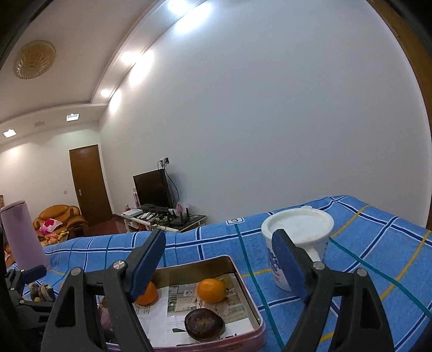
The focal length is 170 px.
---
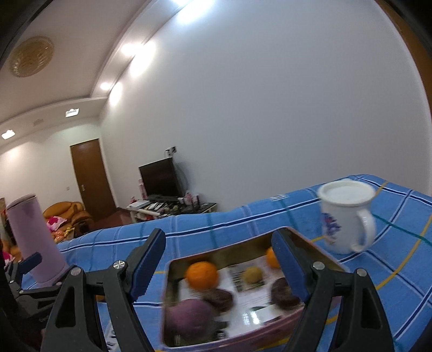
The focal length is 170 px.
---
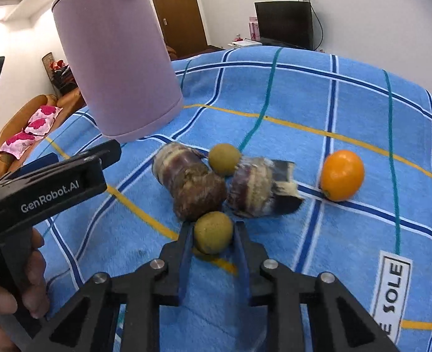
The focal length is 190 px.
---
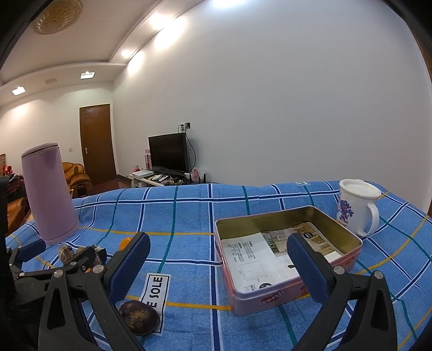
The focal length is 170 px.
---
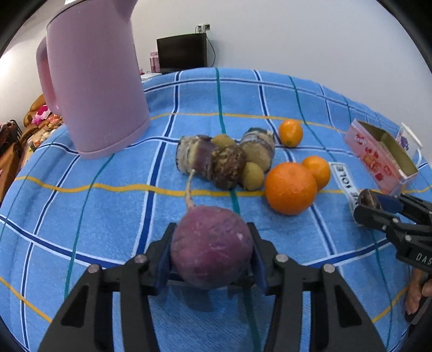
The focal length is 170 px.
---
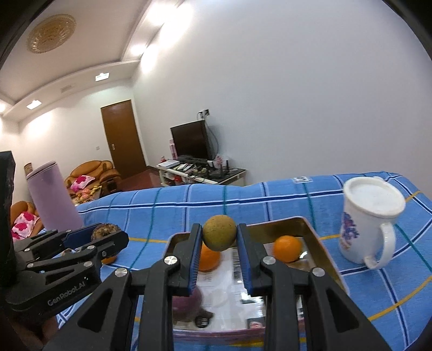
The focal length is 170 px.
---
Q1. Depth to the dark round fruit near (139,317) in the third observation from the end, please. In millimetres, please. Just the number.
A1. 115

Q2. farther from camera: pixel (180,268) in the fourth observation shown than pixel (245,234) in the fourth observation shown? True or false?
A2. False

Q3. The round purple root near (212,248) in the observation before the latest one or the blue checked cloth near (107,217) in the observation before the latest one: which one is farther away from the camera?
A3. blue checked cloth

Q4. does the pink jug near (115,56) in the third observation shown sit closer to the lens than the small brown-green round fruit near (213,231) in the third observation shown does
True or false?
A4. False

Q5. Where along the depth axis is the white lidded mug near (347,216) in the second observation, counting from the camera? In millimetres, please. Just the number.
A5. 173

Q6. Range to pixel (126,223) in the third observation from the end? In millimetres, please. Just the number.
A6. 325

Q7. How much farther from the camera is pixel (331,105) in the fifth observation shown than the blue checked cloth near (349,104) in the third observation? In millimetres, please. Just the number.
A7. 92

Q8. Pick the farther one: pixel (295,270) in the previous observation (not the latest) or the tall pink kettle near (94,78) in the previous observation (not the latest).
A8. tall pink kettle near (94,78) in the previous observation (not the latest)

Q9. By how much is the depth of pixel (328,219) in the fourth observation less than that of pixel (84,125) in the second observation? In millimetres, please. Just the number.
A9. 2889

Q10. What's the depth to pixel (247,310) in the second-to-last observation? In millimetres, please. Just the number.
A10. 86

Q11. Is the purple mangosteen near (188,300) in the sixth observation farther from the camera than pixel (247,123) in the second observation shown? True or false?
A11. False

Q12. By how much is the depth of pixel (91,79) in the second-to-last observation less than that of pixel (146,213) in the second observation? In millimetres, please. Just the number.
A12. 1738

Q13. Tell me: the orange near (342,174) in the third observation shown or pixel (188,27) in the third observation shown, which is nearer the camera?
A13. orange near (342,174) in the third observation shown

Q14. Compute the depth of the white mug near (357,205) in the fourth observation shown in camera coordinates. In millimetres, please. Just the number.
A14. 219

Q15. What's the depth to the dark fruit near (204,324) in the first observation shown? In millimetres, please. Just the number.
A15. 134

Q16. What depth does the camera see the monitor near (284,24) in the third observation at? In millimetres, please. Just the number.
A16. 1222

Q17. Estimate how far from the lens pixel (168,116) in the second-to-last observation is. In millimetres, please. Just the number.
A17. 246

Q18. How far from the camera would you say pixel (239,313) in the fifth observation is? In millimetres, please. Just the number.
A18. 85

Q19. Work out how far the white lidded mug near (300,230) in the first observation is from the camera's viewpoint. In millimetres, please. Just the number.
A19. 184

